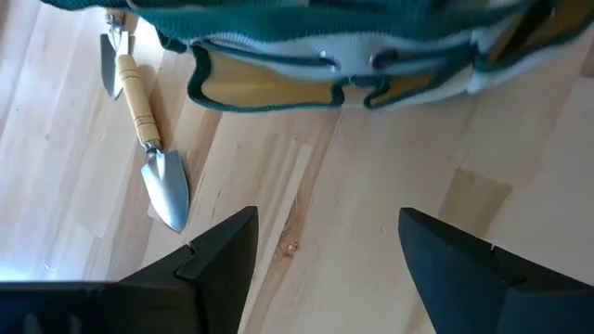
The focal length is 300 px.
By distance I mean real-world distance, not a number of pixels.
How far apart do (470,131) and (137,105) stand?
272 mm

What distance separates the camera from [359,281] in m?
0.206

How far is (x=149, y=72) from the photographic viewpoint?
290 millimetres

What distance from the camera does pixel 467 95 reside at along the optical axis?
188mm

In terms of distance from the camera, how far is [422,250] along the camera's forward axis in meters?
0.086

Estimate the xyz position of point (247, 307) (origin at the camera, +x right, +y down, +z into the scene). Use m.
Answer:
(-0.041, 0.109, 0.236)

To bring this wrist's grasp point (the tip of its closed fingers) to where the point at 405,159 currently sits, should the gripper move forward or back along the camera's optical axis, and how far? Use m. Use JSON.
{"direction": "forward", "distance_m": 0.090}

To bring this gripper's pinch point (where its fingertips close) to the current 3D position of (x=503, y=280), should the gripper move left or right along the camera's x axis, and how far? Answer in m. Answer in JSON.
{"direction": "right", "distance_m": 0.029}

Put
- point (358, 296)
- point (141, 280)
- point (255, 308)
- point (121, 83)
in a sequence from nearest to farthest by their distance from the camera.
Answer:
point (141, 280)
point (358, 296)
point (255, 308)
point (121, 83)

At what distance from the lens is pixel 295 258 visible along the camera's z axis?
0.224 m

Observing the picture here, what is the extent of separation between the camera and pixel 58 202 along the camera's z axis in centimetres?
32.9

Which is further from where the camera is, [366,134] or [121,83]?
[121,83]

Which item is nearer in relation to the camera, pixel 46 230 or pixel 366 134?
pixel 366 134

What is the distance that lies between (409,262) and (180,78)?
25.8cm

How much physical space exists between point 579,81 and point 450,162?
0.080 meters

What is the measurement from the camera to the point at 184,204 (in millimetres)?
263

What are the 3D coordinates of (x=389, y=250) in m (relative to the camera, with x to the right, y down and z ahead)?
(0.060, 0.054, 0.200)

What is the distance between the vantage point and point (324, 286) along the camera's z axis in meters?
0.215

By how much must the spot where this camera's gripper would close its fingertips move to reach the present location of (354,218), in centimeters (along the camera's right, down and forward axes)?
(2.8, 1.5, 10.0)

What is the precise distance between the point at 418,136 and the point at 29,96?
1.456ft

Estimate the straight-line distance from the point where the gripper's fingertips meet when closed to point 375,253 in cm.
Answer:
10.9

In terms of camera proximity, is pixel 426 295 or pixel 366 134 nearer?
pixel 426 295

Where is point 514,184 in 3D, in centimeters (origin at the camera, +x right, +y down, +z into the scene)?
(12.8, 0.9, 17.7)

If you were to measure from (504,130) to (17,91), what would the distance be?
0.519 meters

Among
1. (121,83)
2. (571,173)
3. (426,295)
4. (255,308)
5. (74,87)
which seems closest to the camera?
(426,295)

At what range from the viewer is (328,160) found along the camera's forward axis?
21.9 centimetres

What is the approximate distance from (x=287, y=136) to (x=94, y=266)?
0.803 ft
